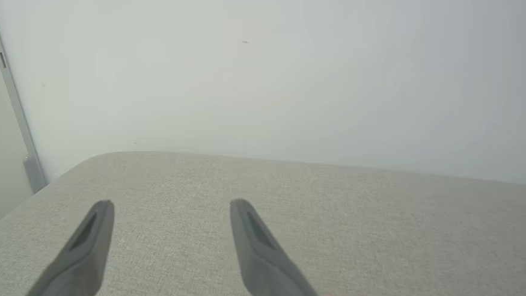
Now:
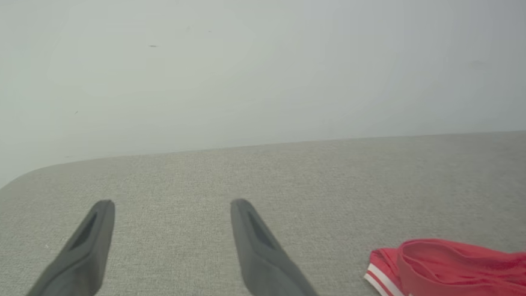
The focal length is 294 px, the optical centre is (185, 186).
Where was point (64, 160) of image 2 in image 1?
[132, 145]
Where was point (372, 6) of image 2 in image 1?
[509, 26]
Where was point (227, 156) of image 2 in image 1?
[316, 174]
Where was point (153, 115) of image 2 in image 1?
[231, 114]
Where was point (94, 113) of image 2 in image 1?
[171, 103]
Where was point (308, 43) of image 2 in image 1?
[424, 58]
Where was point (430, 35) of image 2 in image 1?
out of view
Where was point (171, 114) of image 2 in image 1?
[250, 115]
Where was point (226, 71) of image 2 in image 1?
[322, 77]
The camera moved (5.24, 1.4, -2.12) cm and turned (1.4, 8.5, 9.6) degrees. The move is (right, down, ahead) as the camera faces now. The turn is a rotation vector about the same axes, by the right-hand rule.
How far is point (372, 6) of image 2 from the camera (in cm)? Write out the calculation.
Match in image 1: (509, 26)
Lens distortion: too large to triangulate
Estimated depth: about 53.4 cm
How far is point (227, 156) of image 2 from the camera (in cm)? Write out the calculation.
Match in image 1: (316, 174)
Lens distortion: small
With the camera's turn undone = (316, 174) rotated by (-1.4, -8.5, -9.6) degrees = (264, 165)
Parallax in x = 264 - 227 = 37 px
Pixels from centre = 264 - 185 = 79 px
Depth = (focal length * move right - pixels from centre * move ahead) / parallax = (294 * 5.24 - 79 * (-2.12)) / 37 = (1540.56 - (-167.48)) / 37 = 1708.04 / 37 = 46.2 cm
